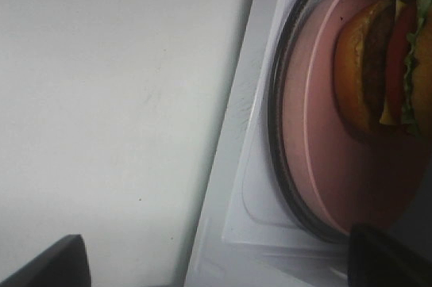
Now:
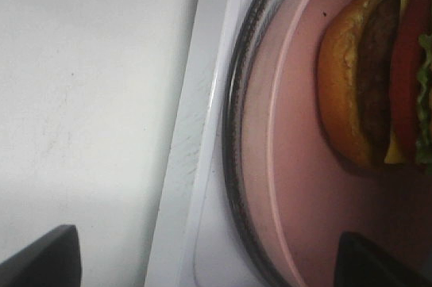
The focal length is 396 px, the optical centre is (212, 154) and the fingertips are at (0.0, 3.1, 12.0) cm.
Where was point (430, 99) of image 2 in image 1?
[412, 77]
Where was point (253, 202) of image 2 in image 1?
[290, 141]
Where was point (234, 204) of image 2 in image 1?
[273, 149]
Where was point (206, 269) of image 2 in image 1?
[251, 193]
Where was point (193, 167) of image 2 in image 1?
[246, 118]
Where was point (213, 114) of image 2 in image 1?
[262, 82]
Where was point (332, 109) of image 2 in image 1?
[344, 84]
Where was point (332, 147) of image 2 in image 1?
[341, 115]
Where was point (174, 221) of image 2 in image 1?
[230, 155]
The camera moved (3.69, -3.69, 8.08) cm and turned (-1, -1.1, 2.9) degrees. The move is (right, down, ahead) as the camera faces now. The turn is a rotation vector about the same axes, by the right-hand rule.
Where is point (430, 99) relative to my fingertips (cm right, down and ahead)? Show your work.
Same point in image 1: (412, 77)
Lens distortion: small
With the camera's turn undone = (412, 77) rotated by (1, 1.1, -2.9) degrees = (418, 59)
Disparity in y = 59 - 99 = -40 px
Pixels from centre = 59 - 154 = -95 px
Depth = (focal length * move down - pixels from centre * move ahead) / disparity = (396 * (-3.69) - (-95) * 8.08) / (-40) = (-1461.24 - (-767.6)) / (-40) = -693.64 / (-40) = 17.3 cm
Right of the camera = (x - centre x) * depth / focal length = (430 - 212) * 17.3 / 396 = 9.5 cm
Down from the camera = (y - centre y) * depth / focal length = (99 - 154) * 17.3 / 396 = -2.4 cm
Offset = (right, down, depth) - fingertips = (9.5, -2.4, 17.3) - (0.0, 3.1, 12.0) = (9.5, -5.5, 5.3) cm
Is that point where the fingertips would close? no
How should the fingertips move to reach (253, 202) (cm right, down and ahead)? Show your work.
Same point in image 1: (290, 141)
Lens distortion: small
With the camera's turn undone = (290, 141) rotated by (1, 1.1, -2.9) degrees = (297, 130)
Disparity in y = 130 - 202 = -72 px
Pixels from centre = 130 - 154 = -24 px
Depth = (focal length * move down - pixels from centre * move ahead) / disparity = (396 * (-3.69) - (-24) * 8.08) / (-72) = (-1461.24 - (-193.92)) / (-72) = -1267.32 / (-72) = 17.6 cm
Right of the camera = (x - centre x) * depth / focal length = (253 - 212) * 17.6 / 396 = 1.8 cm
Down from the camera = (y - centre y) * depth / focal length = (202 - 154) * 17.6 / 396 = 2.1 cm
Offset = (right, down, depth) - fingertips = (1.8, 2.1, 17.6) - (0.0, 3.1, 12.0) = (1.8, -1.0, 5.6) cm
Is that point where the fingertips would close? no
